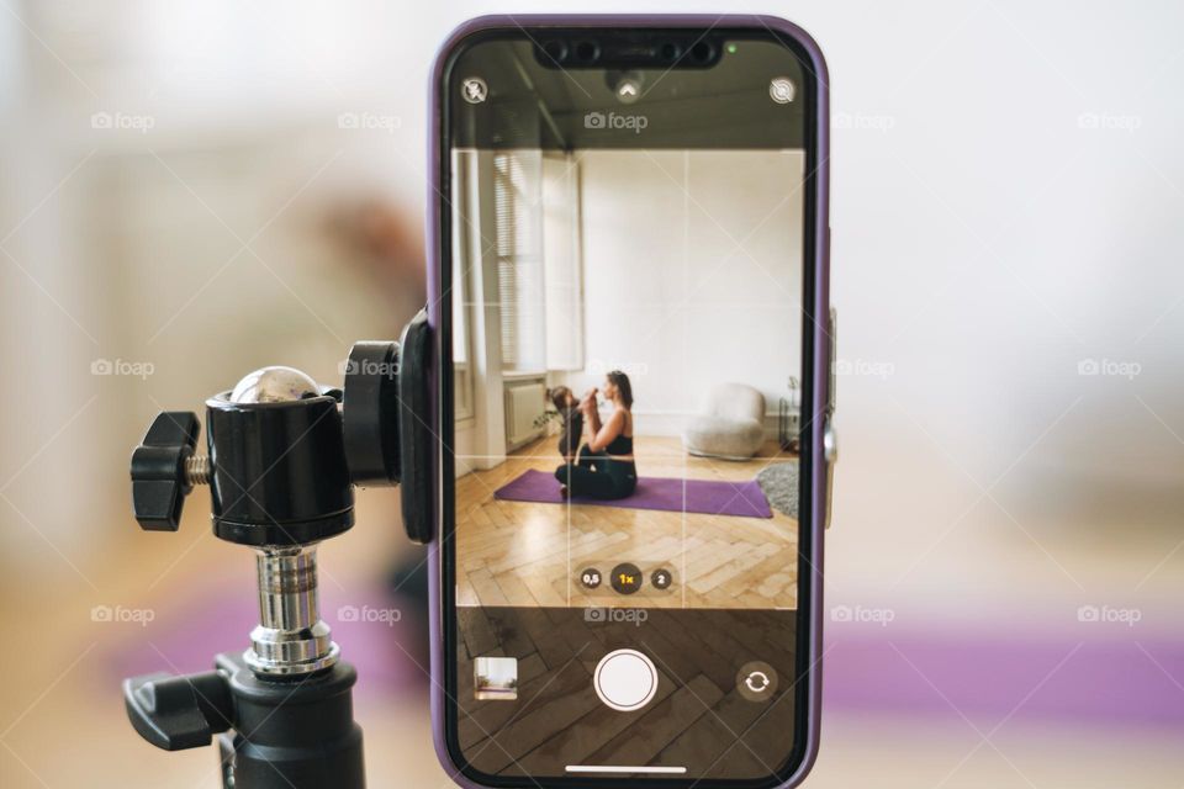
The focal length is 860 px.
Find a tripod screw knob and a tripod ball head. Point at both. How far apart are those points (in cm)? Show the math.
Tripod screw knob: pixel (165, 470), depth ≈ 16.8 cm
Tripod ball head: pixel (296, 449), depth ≈ 16.5 cm
Offset in the image plane ≈ 2.7 cm
Depth offset = 16.8 - 16.5 = 0.3 cm
Total distance = √(offset in the image plane² + depth offset²) = √(2.7² + 0.3²) = 2.7 cm
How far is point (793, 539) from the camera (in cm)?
19.1
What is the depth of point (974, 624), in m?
0.24
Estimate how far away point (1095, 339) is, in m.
0.23
